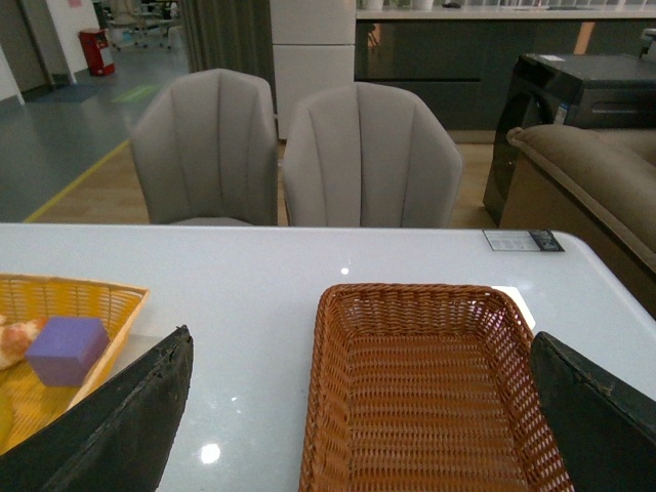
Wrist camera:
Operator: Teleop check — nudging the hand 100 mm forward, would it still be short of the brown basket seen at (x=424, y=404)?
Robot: yes
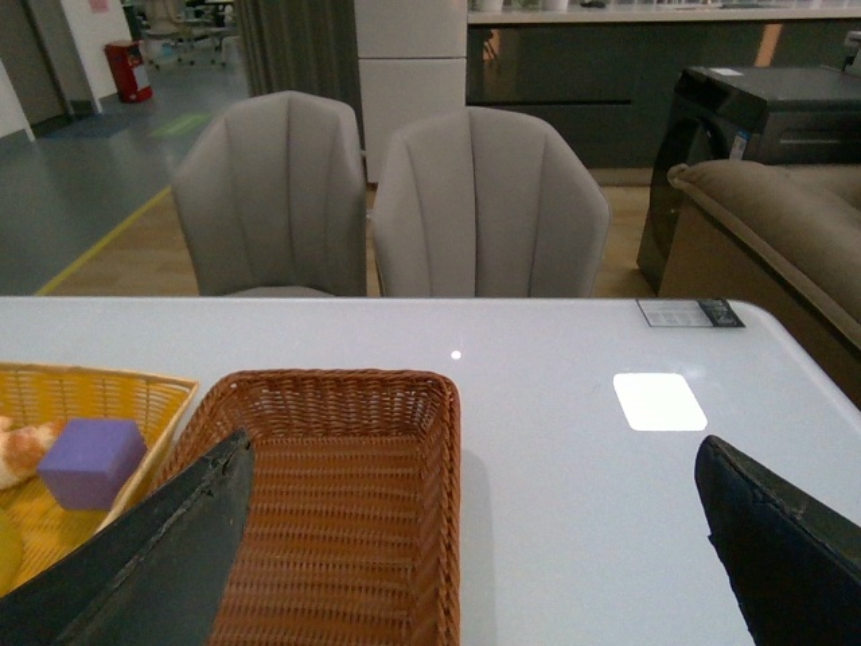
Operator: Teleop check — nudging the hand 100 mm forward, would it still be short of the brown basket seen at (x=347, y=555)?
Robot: yes
